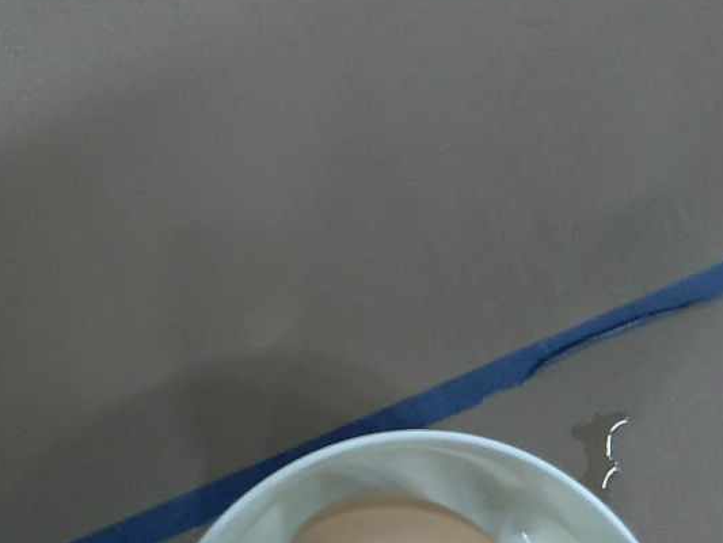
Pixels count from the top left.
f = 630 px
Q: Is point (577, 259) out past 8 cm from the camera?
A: Yes
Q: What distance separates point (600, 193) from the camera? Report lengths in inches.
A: 7.7 in
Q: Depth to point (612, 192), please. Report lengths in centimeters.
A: 19.7 cm
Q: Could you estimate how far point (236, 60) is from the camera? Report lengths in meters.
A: 0.196 m
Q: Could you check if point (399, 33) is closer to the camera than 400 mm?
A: Yes
